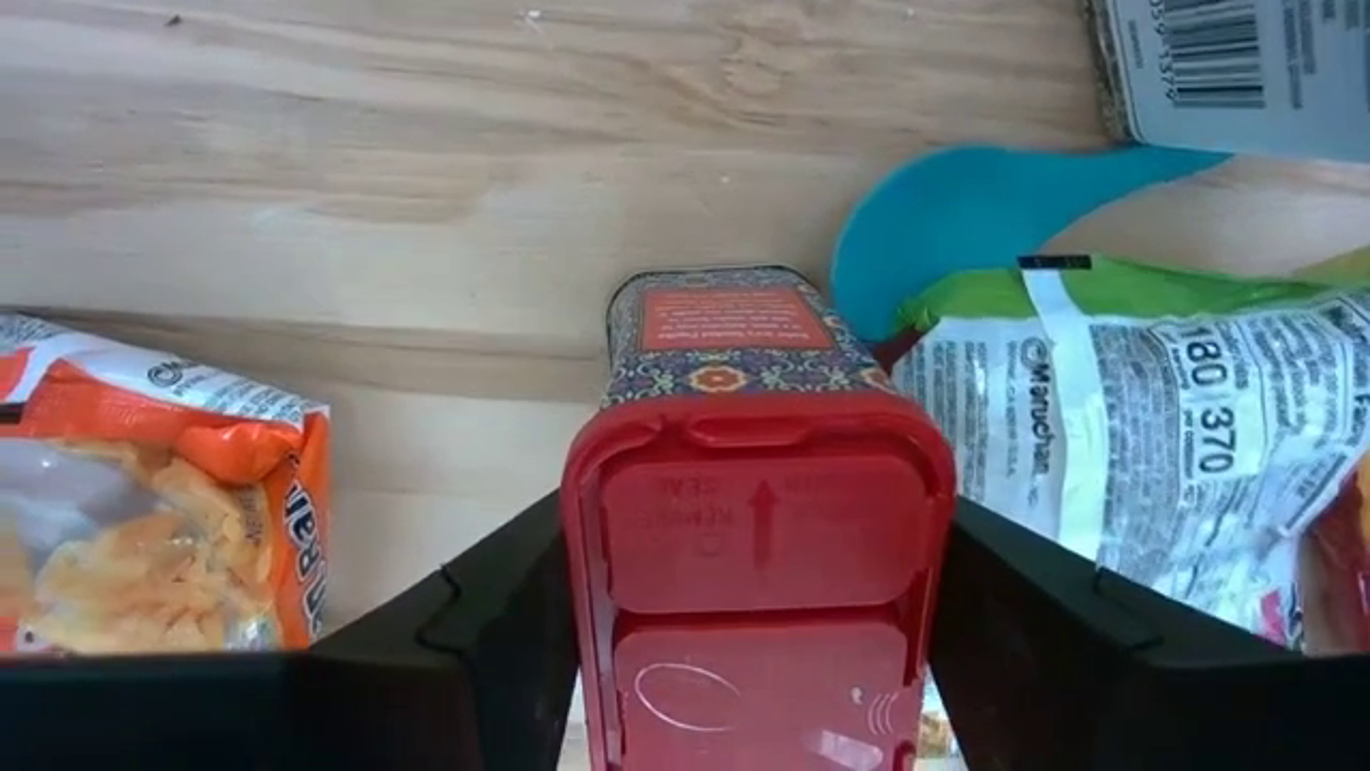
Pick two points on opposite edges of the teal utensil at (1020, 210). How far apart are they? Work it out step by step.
Physical size: about 2.5 cm
Edges: (987, 146), (1040, 247)
Size in the image = sqrt((1040 - 987)^2 + (247 - 146)^2) = 114 px
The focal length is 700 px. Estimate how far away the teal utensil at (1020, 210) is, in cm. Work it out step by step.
Depth = focal length * physical size / size in the image = 700 * 2.5 / 114 = 15.4 cm
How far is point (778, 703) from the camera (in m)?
0.088
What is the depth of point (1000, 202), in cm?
14.3
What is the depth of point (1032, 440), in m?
0.124
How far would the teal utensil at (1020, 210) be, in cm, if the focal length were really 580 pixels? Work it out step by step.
Depth = focal length * physical size / size in the image = 580 * 2.5 / 114 = 12.7 cm
